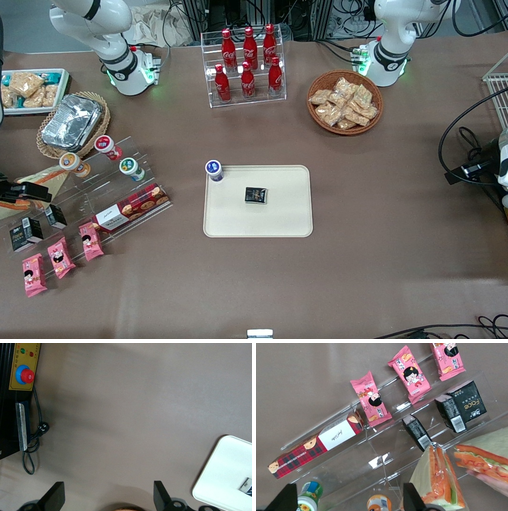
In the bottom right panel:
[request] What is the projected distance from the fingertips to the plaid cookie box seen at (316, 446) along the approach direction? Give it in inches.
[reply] 9.8 inches.
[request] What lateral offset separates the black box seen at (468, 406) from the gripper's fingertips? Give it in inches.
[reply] Right: 8.7 inches.
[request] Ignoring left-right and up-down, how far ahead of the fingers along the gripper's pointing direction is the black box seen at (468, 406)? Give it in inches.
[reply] 9.0 inches.
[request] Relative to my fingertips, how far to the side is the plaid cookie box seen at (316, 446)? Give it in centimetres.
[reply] Left: 9.6 centimetres.
